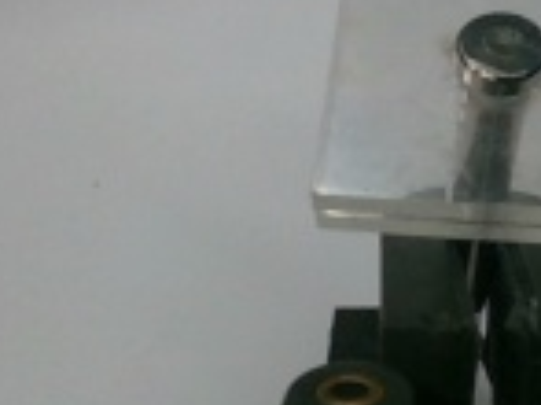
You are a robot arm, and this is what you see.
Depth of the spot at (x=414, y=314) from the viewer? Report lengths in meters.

~0.075 m

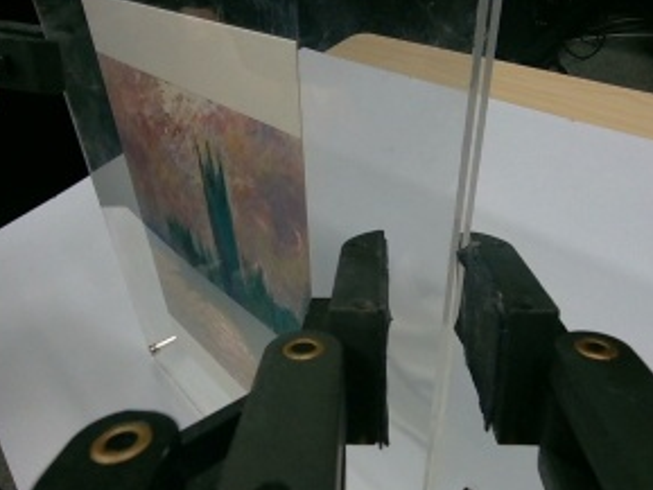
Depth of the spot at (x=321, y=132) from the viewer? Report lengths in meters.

~0.117 m

